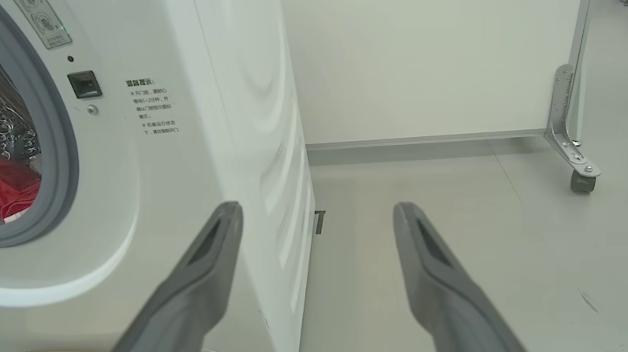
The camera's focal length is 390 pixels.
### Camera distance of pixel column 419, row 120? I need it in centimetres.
100.8 cm

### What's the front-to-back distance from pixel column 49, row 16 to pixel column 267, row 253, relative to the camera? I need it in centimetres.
17.8 cm

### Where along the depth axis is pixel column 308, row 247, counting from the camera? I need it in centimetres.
80.1 cm

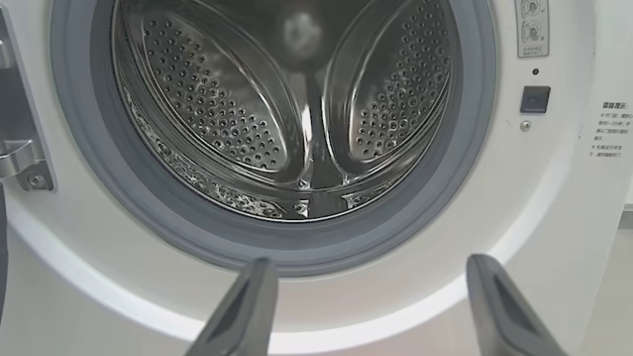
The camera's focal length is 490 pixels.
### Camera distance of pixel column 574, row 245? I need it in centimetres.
41.6 cm

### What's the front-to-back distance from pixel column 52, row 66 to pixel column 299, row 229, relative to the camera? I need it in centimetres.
6.9 cm

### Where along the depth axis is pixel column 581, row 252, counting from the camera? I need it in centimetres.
41.7 cm

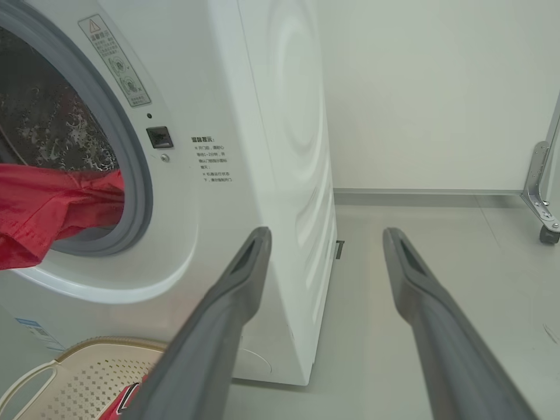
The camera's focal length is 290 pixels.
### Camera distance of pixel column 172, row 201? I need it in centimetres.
36.3 cm

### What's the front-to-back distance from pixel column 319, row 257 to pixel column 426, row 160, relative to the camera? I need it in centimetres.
25.8 cm

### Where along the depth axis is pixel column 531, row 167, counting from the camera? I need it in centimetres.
78.6 cm

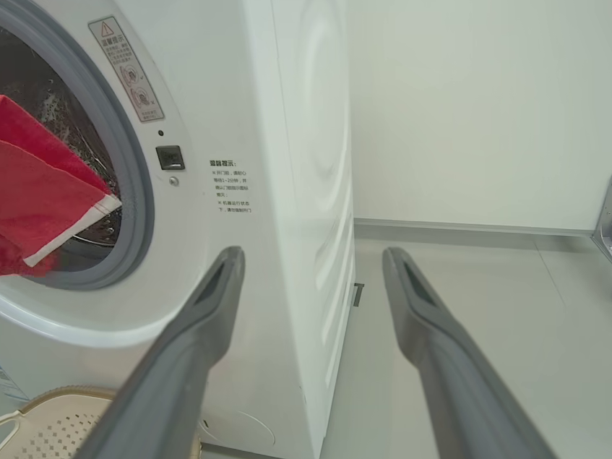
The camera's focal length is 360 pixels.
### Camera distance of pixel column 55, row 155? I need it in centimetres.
29.1 cm

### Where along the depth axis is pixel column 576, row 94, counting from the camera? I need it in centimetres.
77.8 cm

